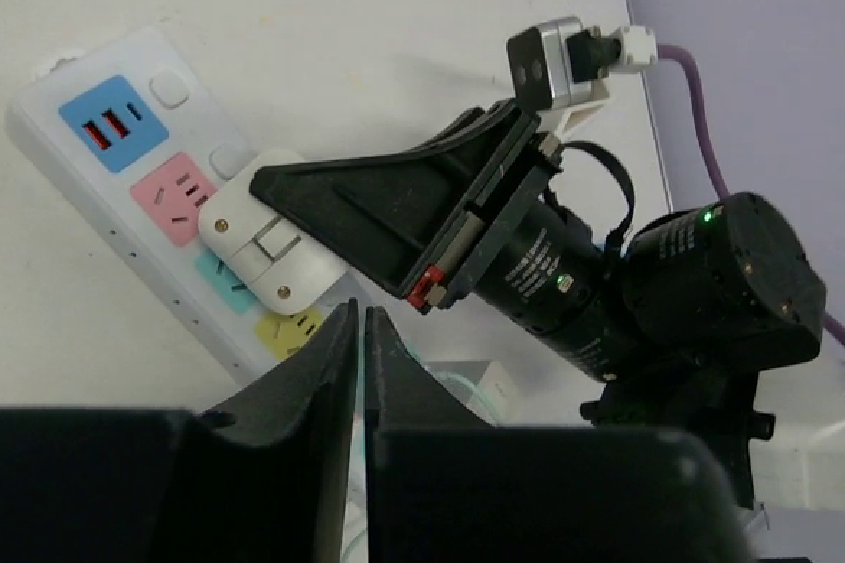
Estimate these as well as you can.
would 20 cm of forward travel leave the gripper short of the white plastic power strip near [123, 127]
No
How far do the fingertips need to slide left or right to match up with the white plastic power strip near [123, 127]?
It comes to 10.9 cm left.
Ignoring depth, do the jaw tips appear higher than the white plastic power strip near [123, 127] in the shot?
No.
